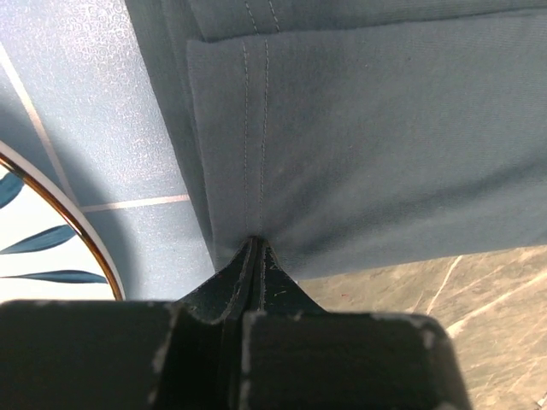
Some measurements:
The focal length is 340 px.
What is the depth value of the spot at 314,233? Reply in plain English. Looking through the camera, the spot at 314,233 is about 15.4 cm away.
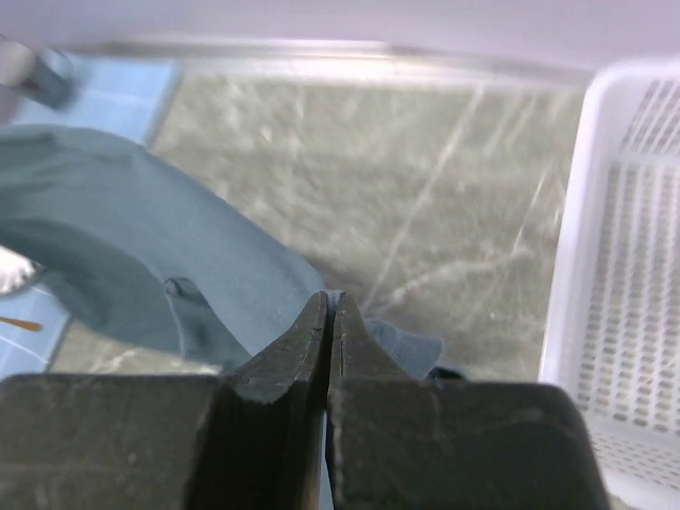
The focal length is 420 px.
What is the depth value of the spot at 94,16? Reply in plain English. Looking through the camera, the spot at 94,16 is about 65.8 cm away.
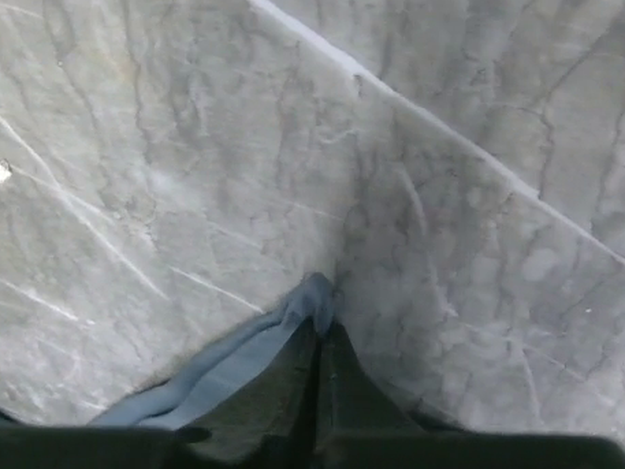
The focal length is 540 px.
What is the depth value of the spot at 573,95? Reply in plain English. Looking through the camera, the spot at 573,95 is about 9.1 cm away.
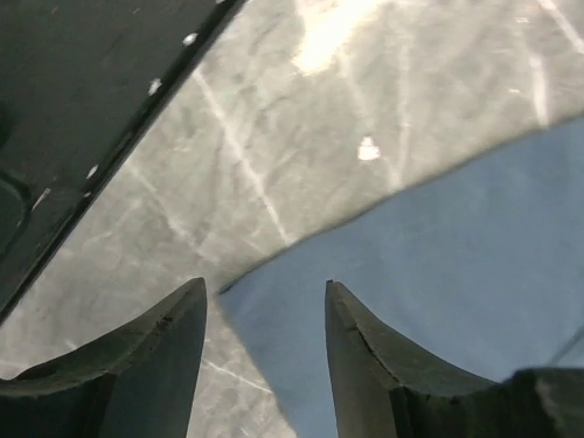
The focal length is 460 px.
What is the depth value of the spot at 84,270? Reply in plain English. Looking through the camera, the spot at 84,270 is about 17.6 cm away.
